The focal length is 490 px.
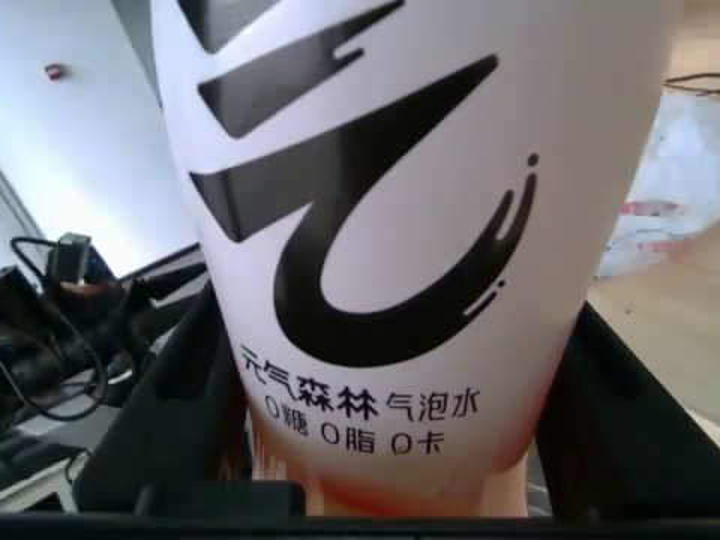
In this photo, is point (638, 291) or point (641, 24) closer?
point (641, 24)

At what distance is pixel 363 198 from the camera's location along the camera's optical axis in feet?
0.187

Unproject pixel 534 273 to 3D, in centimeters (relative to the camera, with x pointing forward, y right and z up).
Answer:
(6.5, 2.3, -0.1)

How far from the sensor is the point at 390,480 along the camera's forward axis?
0.080 m

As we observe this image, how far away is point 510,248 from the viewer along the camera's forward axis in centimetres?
6.1

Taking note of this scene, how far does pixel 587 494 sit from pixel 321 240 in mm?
57

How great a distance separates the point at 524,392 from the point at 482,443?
11 mm

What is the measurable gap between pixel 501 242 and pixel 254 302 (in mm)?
34

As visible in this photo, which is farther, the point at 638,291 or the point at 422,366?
the point at 638,291

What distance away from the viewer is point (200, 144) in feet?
0.199

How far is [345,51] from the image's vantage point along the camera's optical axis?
0.162ft

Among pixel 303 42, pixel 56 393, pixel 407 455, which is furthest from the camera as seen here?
pixel 56 393

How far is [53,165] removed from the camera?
302.1 cm

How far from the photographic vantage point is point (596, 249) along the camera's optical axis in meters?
0.069

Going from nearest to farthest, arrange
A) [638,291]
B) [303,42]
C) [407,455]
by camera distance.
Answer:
[303,42] → [407,455] → [638,291]

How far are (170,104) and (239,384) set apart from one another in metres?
0.050

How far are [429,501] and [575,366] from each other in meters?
0.034

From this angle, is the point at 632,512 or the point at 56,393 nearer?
the point at 632,512

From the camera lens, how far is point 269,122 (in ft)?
0.179

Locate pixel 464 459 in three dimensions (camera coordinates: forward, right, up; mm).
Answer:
(80, 17, -31)

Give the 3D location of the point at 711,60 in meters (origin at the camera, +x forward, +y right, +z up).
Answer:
(0.678, 0.480, 0.286)

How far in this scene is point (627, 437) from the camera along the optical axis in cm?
7.2
